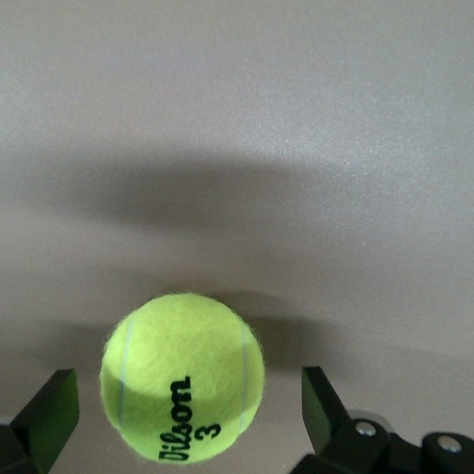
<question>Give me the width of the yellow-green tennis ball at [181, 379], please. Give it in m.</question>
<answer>Looks like 0.064 m.</answer>
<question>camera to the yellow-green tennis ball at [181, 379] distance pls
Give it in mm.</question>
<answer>I'd say 133 mm.</answer>
